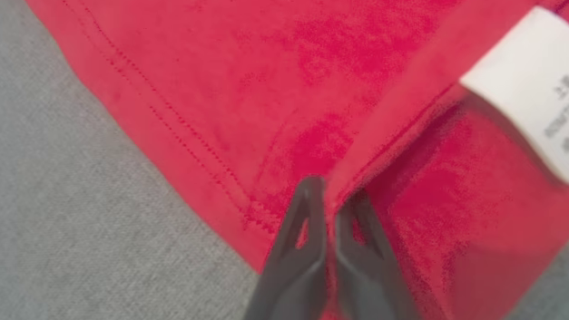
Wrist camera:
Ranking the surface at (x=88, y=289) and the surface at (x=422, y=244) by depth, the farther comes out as the surface at (x=88, y=289).
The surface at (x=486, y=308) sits 4.2 inches from the camera.
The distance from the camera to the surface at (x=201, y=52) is 5.8 inches.
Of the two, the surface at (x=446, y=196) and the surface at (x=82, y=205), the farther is the surface at (x=82, y=205).
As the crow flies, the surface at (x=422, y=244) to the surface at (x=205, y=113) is 3.0 inches.
